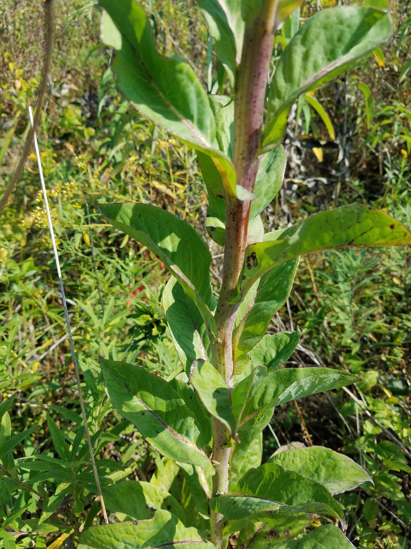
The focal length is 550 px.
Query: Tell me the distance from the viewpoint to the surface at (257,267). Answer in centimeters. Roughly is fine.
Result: About 41cm.
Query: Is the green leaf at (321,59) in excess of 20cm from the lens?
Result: Yes.
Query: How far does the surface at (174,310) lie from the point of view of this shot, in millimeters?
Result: About 539mm.
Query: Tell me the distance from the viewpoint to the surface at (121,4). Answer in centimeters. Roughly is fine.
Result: About 33cm.
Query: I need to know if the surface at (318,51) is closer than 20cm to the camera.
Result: No.
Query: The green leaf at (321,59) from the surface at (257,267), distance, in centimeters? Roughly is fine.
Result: About 15cm.
